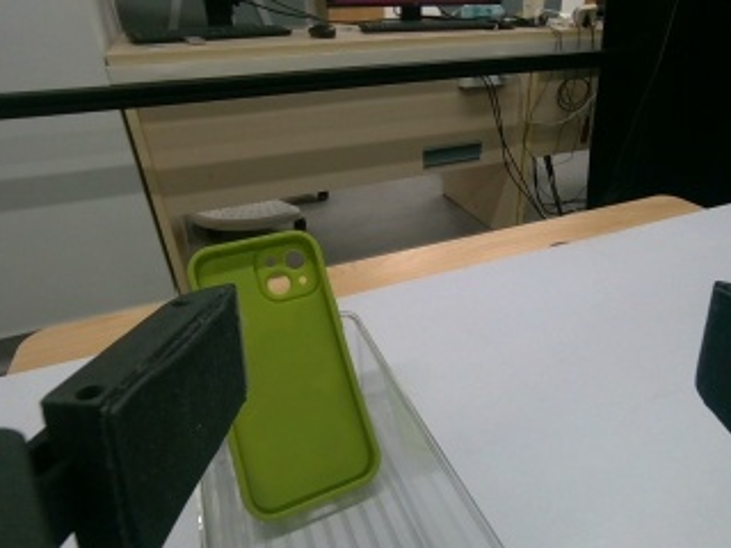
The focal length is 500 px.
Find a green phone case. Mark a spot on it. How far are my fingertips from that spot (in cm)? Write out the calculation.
Where the fingertips would meet: pixel (459, 306), depth: about 11.4 cm
Green phone case: pixel (302, 437), depth: about 27.6 cm
Forward = object depth - fingertip depth = 27.6 - 11.4 = 16.2 cm
Right of the fingertips: about -7.3 cm
Down from the fingertips: about 8.4 cm
Straight-line distance = sqrt(forward^2 + right^2 + down^2) = sqrt(16.2^2 + (-7.3)^2 + 8.4^2) = 19.7 cm
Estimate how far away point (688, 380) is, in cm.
35.6
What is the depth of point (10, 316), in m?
1.29
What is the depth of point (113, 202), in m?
1.26
